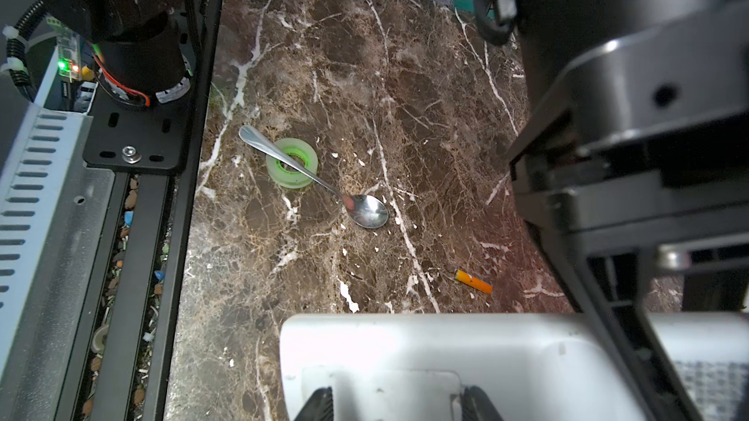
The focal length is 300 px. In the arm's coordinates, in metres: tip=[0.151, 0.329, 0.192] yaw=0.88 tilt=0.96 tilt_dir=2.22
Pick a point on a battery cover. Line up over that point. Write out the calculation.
Battery cover: pixel (387, 405)
Where the gripper would land: (380, 402)
Offset right in the image ~ 0.002 m
Offset up in the image ~ -0.001 m
Image right, in the arm's axes = (cos(yaw), sin(yaw)) = (cos(0.88), sin(0.88)) = (0.637, 0.771)
Image up, in the arm's axes = (-sin(yaw), cos(yaw)) = (-0.771, 0.637)
Move = offset right * image right + offset up * image up = 0.002 * (0.637, 0.771) + (-0.001) * (-0.771, 0.637) = (0.002, 0.001) m
Goal = tip + move = (0.151, 0.329) + (0.002, 0.001) = (0.153, 0.330) m
Length of the move = sqrt(0.002**2 + 0.001**2) = 0.002 m
Lined up before moving (within 0.02 m)? 0.002 < 0.02, so yes
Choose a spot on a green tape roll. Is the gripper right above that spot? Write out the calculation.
Green tape roll: pixel (301, 149)
Where the gripper would land: (380, 402)
Offset right in the image ~ -0.046 m
Offset up in the image ~ 0.217 m
Image right, in the arm's axes = (cos(yaw), sin(yaw)) = (cos(0.88), sin(0.88)) = (0.637, 0.771)
Image up, in the arm's axes = (-sin(yaw), cos(yaw)) = (-0.771, 0.637)
Move = offset right * image right + offset up * image up = -0.046 * (0.637, 0.771) + 0.217 * (-0.771, 0.637) = (-0.197, 0.103) m
Goal = tip + move = (0.151, 0.329) + (-0.197, 0.103) = (-0.046, 0.432) m
Length of the move = sqrt((-0.197)**2 + 0.103**2) = 0.222 m
Lined up (within 0.02 m)? 0.222 >= 0.02, so no
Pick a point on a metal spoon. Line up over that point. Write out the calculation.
Metal spoon: pixel (368, 210)
Where the gripper would land: (380, 402)
Offset right in the image ~ 0.027 m (as if seen from straight overhead; perspective puts the point's pixel left of the landing spot)
Offset up in the image ~ 0.157 m
Image right, in the arm's axes = (cos(yaw), sin(yaw)) = (cos(0.88), sin(0.88)) = (0.637, 0.771)
Image up, in the arm's axes = (-sin(yaw), cos(yaw)) = (-0.771, 0.637)
Move = offset right * image right + offset up * image up = 0.027 * (0.637, 0.771) + 0.157 * (-0.771, 0.637) = (-0.104, 0.121) m
Goal = tip + move = (0.151, 0.329) + (-0.104, 0.121) = (0.047, 0.450) m
Length of the move = sqrt((-0.104)**2 + 0.121**2) = 0.160 m
Lined up before moving (within 0.02 m)? 0.160 >= 0.02, so no
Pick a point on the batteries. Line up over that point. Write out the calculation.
Batteries: pixel (474, 281)
Where the gripper would land: (380, 402)
Offset right in the image ~ 0.152 m
Offset up in the image ~ 0.101 m
Image right, in the arm's axes = (cos(yaw), sin(yaw)) = (cos(0.88), sin(0.88)) = (0.637, 0.771)
Image up, in the arm's axes = (-sin(yaw), cos(yaw)) = (-0.771, 0.637)
Move = offset right * image right + offset up * image up = 0.152 * (0.637, 0.771) + 0.101 * (-0.771, 0.637) = (0.019, 0.182) m
Goal = tip + move = (0.151, 0.329) + (0.019, 0.182) = (0.170, 0.511) m
Length of the move = sqrt(0.019**2 + 0.182**2) = 0.183 m
Lined up before moving (within 0.02 m)? 0.183 >= 0.02, so no
